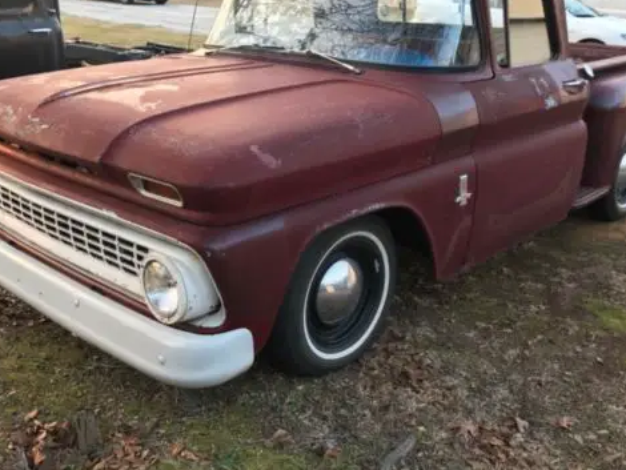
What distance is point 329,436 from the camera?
2985 mm

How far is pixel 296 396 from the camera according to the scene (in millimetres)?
3198

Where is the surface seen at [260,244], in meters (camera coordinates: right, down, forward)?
(-0.18, 0.03, 2.64)

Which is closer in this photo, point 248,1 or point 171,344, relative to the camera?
point 171,344

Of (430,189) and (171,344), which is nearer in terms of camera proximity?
(171,344)

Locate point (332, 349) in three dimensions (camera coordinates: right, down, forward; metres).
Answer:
(0.09, 0.51, 3.33)

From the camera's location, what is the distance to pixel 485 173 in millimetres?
3629

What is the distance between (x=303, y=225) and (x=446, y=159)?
0.98 m

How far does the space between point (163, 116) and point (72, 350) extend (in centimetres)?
132

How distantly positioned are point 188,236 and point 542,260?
2973mm

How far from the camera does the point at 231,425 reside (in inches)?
119

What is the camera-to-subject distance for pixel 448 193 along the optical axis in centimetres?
344

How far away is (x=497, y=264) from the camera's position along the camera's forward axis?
15.5ft

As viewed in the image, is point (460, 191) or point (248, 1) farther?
point (248, 1)

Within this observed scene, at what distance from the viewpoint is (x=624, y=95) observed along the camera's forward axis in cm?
485

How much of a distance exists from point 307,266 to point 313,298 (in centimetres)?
25

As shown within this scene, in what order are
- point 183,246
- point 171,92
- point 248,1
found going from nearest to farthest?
point 183,246, point 171,92, point 248,1

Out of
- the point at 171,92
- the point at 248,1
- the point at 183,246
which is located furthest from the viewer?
the point at 248,1

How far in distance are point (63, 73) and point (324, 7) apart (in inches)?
52.7

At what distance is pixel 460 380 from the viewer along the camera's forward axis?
3.42 m

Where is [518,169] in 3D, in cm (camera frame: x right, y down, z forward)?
(106, -34, 385)

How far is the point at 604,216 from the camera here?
547cm

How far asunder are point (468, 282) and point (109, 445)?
2361mm
